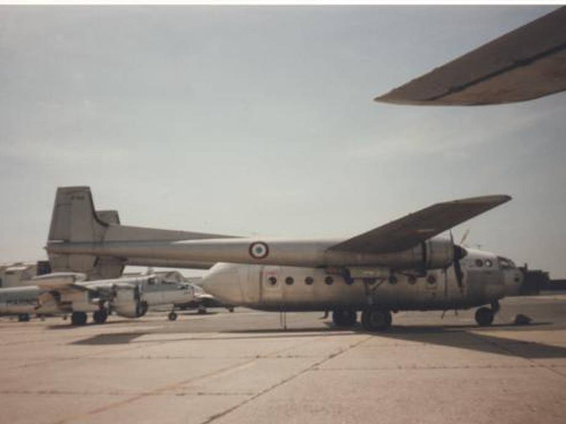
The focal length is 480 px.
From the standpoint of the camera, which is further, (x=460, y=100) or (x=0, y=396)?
(x=0, y=396)

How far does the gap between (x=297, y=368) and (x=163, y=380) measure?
7.91 feet

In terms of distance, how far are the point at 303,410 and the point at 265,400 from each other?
74 centimetres

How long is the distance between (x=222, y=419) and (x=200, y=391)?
177 cm

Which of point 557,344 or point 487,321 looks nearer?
point 557,344

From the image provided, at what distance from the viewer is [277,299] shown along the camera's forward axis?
65.6ft

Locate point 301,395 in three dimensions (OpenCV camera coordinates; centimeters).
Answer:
(26, 253, 667)

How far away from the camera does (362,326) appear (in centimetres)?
1822

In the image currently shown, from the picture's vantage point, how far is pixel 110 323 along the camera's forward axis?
3147 centimetres

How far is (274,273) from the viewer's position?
20.1 meters

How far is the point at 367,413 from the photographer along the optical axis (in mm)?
5657

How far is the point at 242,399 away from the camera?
662cm

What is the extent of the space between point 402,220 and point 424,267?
3.57 m

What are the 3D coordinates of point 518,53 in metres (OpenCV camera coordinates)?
(2.37, -1.60, 4.87)

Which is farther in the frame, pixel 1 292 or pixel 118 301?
pixel 1 292

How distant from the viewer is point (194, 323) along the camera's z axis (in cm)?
2757

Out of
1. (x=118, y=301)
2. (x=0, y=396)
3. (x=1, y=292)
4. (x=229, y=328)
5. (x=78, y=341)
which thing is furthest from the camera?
(x=1, y=292)

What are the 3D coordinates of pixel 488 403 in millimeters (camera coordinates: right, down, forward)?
(2504, 2334, 5895)

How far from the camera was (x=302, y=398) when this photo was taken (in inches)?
257

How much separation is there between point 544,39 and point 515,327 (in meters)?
15.4

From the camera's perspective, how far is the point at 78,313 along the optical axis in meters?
31.0

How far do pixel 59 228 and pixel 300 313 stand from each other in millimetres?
27721

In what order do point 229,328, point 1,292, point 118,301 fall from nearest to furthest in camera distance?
point 229,328
point 118,301
point 1,292
